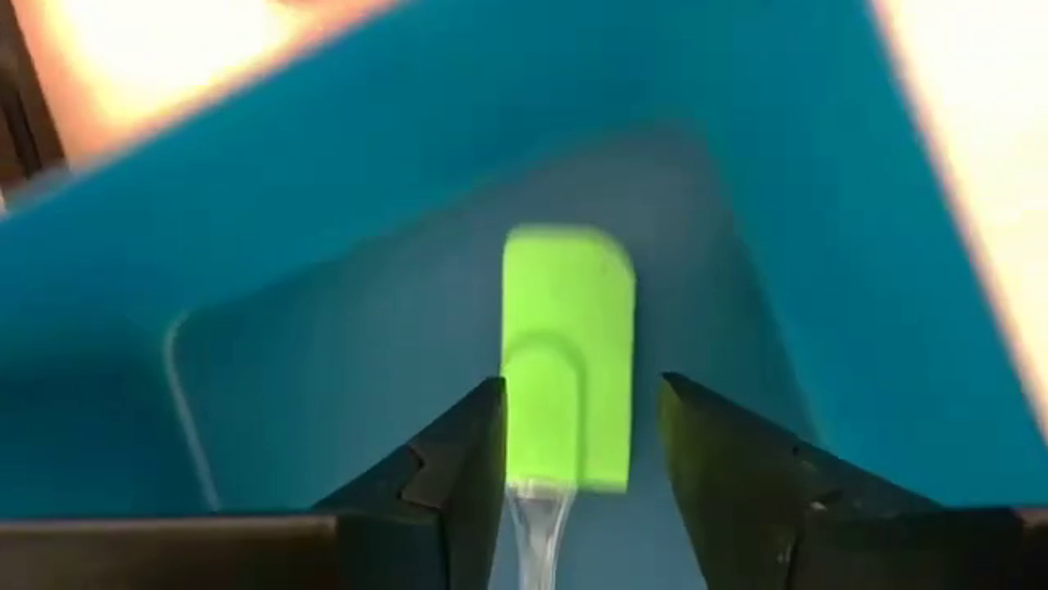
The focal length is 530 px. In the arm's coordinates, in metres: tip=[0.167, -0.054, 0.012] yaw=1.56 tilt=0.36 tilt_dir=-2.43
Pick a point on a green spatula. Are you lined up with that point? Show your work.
Green spatula: at (565, 353)
Where the gripper would land: (588, 375)
Gap right in the image ≈ -0.005 m
Gap up in the image ≈ 0.005 m
Image right, in the arm's axes = (cos(yaw), sin(yaw)) = (cos(1.56), sin(1.56)) = (0.011, 1.000)
Image up, in the arm's axes = (-sin(yaw), cos(yaw)) = (-1.000, 0.011)
Move = gap right × image right + gap up × image up = -0.005 × (0.011, 1.000) + 0.005 × (-1.000, 0.011) = (-0.005, -0.005) m
Goal = tip + move = (0.167, -0.054) + (-0.005, -0.005) = (0.162, -0.059) m
Distance to move = √((-0.005)² + (-0.005)²) = 0.007 m
Lined up (within 0.02 m)? 0.007 < 0.02, so yes
